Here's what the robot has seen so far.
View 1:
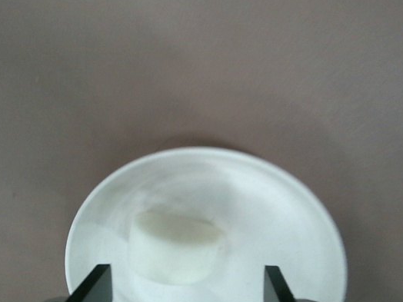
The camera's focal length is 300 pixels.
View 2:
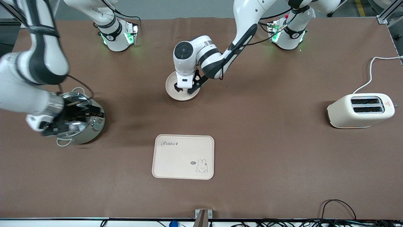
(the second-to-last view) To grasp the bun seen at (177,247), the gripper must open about 0.06 m.
